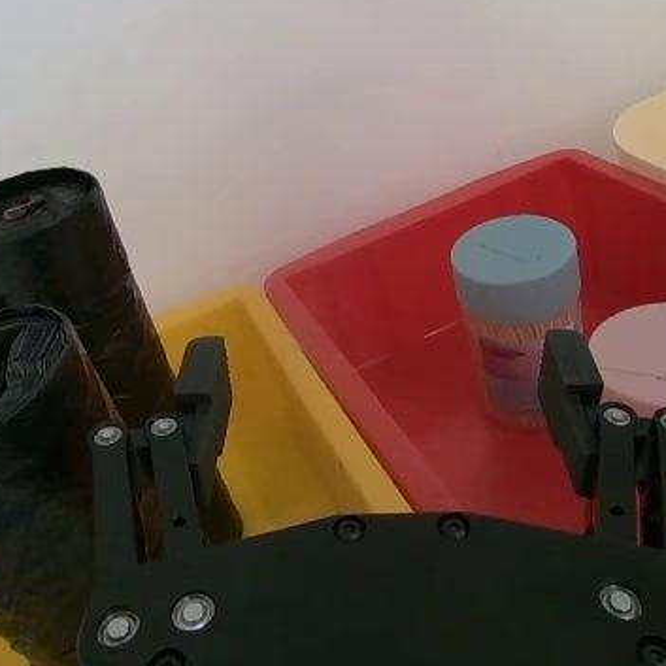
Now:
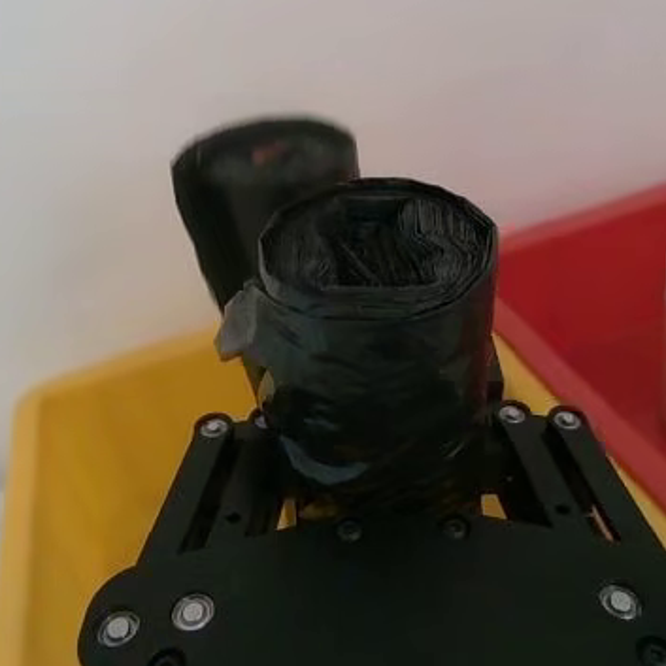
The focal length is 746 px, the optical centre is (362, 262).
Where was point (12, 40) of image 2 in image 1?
out of view
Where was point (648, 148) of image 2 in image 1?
[471, 145]
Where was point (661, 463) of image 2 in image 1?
[425, 452]
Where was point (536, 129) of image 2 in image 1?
[353, 140]
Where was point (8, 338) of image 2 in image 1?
out of view
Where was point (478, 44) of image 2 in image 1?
[278, 68]
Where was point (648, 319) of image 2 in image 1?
hidden
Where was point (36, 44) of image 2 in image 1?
out of view
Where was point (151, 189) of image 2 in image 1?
out of view
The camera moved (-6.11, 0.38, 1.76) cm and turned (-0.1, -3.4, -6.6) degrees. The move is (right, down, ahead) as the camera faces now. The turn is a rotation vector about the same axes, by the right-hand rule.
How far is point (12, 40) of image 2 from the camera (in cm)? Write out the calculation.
Same point in image 1: out of view, so can't triangulate
Depth by eye ≈ 26.6 cm
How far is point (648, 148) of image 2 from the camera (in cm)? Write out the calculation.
Same point in image 1: (471, 145)
Lens distortion: small
Corrected for the turn = (471, 145) rotated by (0.1, 3.4, 6.6) degrees = (530, 158)
Shift in x = 530 - 648 = -118 px
Pixels from centre = 530 - 362 = 168 px
Depth = (focal length * move right - pixels from centre * move ahead) / shift = (746 * (-6.11) - 168 * 1.76) / (-118) = (-4558.06 - 295.68) / (-118) = -4853.74 / (-118) = 41.1 cm
